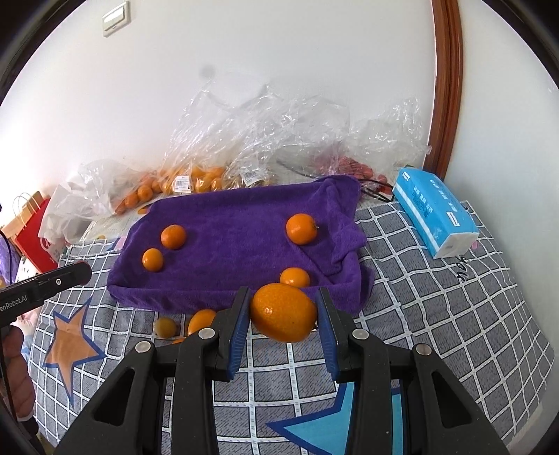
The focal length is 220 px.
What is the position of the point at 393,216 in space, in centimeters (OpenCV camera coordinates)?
(17.5, -3.5, 31.0)

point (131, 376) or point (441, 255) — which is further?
point (441, 255)

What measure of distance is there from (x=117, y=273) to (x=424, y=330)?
1.292 feet

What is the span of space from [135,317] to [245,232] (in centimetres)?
20.9

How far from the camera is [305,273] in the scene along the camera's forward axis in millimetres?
234

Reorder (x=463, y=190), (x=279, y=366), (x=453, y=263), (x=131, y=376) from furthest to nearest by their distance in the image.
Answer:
(x=463, y=190) > (x=453, y=263) > (x=279, y=366) > (x=131, y=376)

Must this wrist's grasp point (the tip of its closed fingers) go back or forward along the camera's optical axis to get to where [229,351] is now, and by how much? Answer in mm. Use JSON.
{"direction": "back", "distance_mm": 59}

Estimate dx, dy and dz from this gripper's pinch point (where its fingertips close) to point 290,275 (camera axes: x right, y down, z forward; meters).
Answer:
(0.007, 0.004, 0.103)

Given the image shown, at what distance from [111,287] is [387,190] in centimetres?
48.8

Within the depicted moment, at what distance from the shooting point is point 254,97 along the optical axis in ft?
1.28

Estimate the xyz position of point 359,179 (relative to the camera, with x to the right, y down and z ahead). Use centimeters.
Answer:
(14.2, -11.1, 37.5)

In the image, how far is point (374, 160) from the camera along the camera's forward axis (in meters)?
0.40

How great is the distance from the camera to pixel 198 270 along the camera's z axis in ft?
0.91

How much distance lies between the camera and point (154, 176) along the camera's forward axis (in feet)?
1.49

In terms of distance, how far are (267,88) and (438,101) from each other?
426 mm

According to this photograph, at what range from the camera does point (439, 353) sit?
16.4 cm

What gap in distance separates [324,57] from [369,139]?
208 mm

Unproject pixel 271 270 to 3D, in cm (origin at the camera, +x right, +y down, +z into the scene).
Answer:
(-1.5, 4.0, 27.2)

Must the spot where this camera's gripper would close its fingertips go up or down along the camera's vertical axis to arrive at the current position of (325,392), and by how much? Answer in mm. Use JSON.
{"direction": "down", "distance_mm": 110}

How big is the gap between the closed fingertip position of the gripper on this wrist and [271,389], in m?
0.12

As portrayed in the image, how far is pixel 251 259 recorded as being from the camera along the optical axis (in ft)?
0.94

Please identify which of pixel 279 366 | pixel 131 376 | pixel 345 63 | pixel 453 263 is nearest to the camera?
pixel 131 376

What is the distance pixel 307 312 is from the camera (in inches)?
4.01

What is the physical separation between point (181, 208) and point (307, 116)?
26.7 cm

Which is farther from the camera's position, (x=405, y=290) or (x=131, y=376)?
(x=405, y=290)

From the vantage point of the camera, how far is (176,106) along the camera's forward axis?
0.38m
